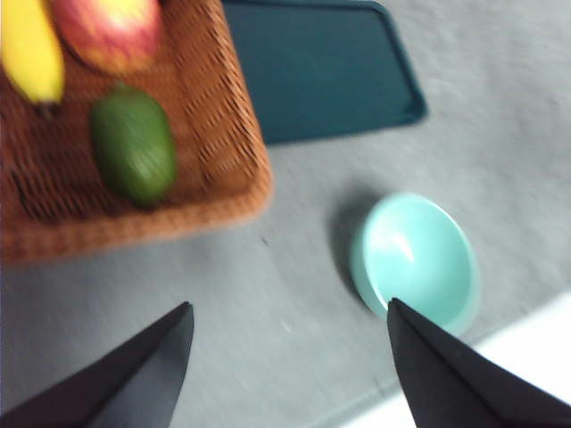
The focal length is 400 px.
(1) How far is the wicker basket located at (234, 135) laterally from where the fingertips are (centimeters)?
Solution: left: 4.6 cm
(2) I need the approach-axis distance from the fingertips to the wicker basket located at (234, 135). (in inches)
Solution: 8.3 in
